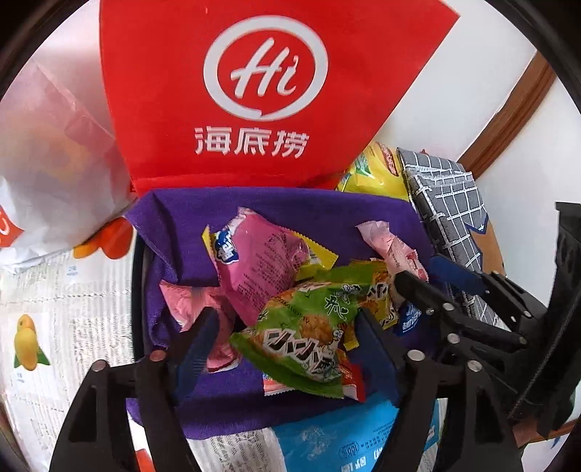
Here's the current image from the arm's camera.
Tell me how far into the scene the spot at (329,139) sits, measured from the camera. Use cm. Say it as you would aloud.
Eighteen centimetres.
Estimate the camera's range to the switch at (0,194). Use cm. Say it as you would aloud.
Not found.
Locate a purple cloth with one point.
(291,207)
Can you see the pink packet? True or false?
True.
